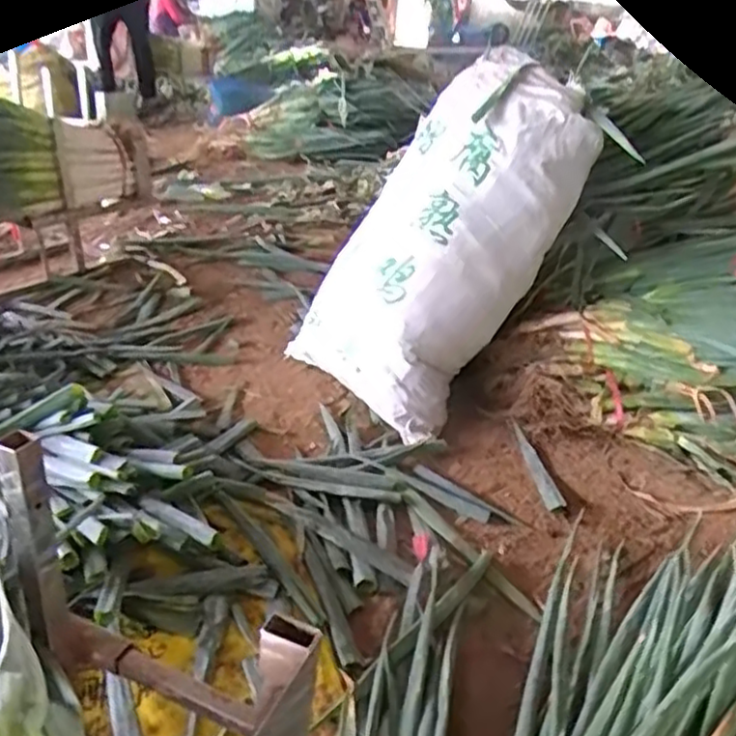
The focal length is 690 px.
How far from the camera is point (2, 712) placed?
0.438 metres

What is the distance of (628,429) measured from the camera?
1.375 m

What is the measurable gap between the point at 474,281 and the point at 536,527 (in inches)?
18.50

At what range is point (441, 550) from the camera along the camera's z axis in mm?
1061

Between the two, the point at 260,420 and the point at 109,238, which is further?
the point at 109,238

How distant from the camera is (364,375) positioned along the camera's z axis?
1.332m

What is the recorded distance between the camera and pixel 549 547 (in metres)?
1.108

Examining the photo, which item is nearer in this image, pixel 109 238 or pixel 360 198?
pixel 109 238

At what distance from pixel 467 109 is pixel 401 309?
16.45 inches

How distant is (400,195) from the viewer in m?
1.352

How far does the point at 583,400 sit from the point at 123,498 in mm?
881

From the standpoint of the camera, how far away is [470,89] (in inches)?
55.37

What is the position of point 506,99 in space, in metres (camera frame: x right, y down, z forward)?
(0.262, -0.508, 1.308)

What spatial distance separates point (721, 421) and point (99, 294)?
1.493 m

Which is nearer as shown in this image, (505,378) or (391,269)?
(391,269)

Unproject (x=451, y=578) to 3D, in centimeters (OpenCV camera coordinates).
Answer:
(12.2, 30.6, 100.9)

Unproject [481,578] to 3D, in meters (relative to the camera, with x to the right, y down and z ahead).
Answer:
(0.168, 0.311, 1.028)

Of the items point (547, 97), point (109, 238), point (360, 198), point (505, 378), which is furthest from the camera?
point (360, 198)

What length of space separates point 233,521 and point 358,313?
461mm

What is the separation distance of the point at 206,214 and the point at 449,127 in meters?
1.413

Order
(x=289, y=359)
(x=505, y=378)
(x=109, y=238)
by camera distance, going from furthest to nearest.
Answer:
(x=109, y=238) → (x=289, y=359) → (x=505, y=378)

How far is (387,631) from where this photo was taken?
92.6 cm

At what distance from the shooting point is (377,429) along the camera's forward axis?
4.482 feet
